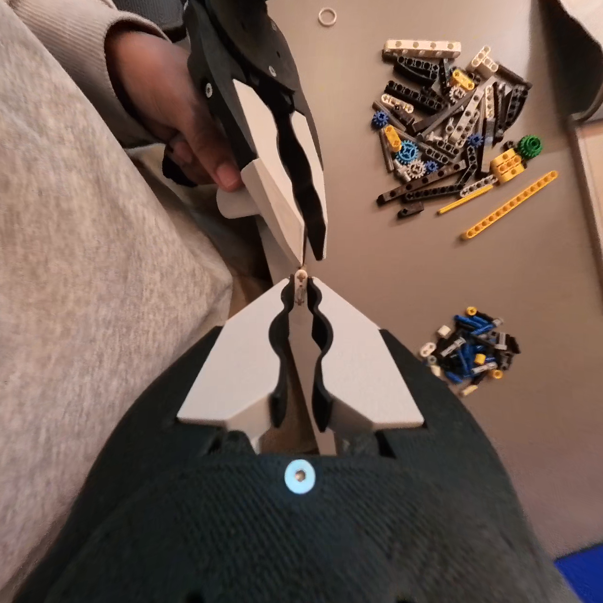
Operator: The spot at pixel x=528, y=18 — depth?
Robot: 243 millimetres or so.
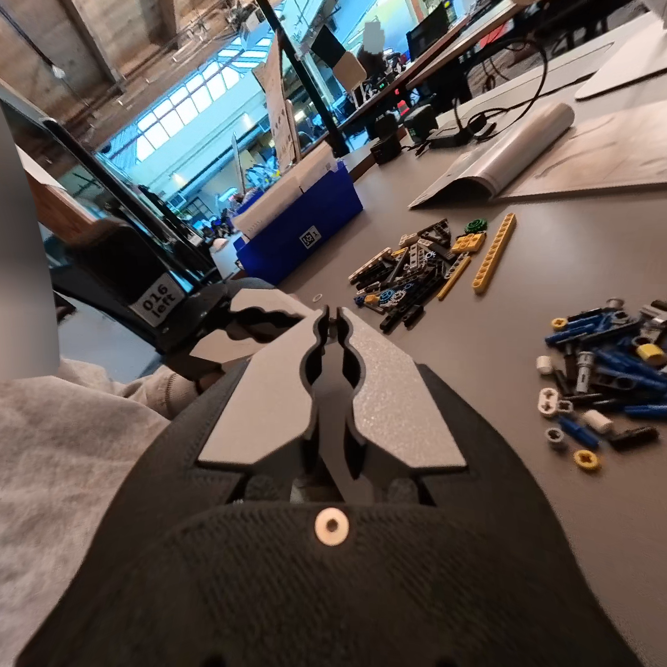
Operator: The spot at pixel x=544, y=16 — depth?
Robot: 1283 millimetres or so.
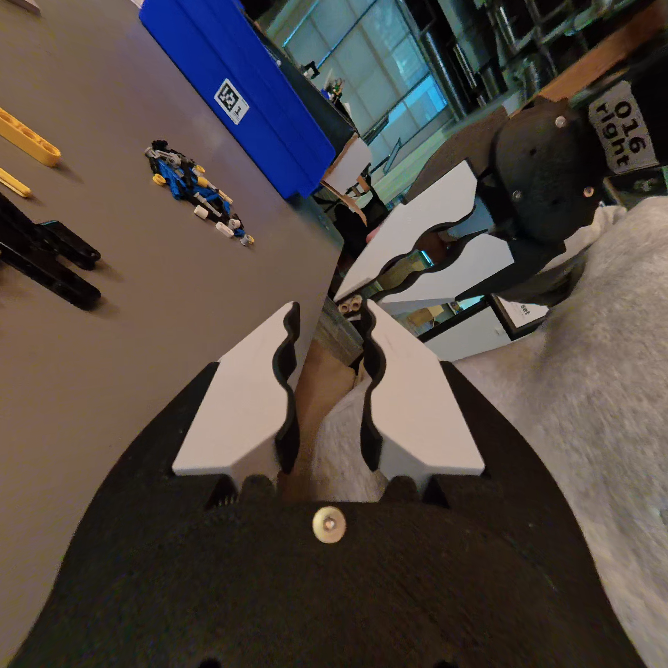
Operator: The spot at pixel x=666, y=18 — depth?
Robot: 1653 millimetres or so.
